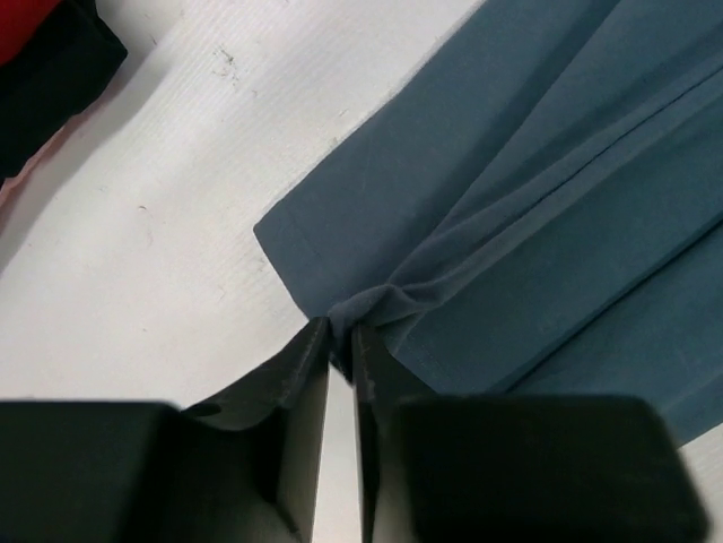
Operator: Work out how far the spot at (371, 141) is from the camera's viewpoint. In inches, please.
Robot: 8.7 in
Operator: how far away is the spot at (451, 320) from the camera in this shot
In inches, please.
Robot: 8.9 in
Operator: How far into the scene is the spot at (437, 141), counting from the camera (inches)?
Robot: 8.4 in
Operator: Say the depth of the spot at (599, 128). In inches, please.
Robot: 7.9 in
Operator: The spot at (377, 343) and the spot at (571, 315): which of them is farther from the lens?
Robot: the spot at (571, 315)
